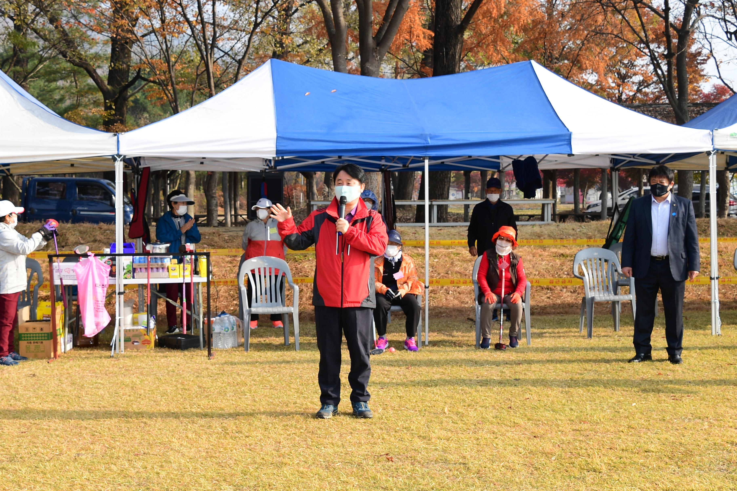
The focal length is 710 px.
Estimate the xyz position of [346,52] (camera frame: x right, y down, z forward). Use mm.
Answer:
(-443, -3934, 14469)

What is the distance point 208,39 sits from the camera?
18422mm

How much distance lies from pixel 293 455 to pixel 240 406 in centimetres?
130

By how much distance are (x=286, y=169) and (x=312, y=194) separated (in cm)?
1210

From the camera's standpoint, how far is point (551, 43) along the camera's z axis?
21750mm

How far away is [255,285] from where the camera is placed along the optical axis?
8.12 metres

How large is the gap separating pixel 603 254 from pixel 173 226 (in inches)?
208

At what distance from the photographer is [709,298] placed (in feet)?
38.1

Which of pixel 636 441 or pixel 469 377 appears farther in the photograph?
pixel 469 377

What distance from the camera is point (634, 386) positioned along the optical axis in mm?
5785

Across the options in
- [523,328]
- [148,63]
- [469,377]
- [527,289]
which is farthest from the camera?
[148,63]

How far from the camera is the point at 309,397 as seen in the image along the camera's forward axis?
557 centimetres

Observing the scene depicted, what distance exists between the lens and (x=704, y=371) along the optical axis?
20.6 ft

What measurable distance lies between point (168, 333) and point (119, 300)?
1.22m

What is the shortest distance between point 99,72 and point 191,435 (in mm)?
25398

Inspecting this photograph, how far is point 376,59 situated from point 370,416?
10045mm

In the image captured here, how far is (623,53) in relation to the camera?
22.2 metres

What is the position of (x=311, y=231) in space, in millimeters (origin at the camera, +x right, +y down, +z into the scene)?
(-388, -96, 4836)

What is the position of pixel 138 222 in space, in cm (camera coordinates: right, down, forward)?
(-290, -28, 894)

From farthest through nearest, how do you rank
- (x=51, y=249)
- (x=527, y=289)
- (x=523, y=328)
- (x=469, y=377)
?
(x=51, y=249)
(x=523, y=328)
(x=527, y=289)
(x=469, y=377)

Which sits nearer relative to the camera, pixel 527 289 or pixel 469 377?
pixel 469 377

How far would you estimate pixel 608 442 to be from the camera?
433cm

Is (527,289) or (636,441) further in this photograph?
(527,289)
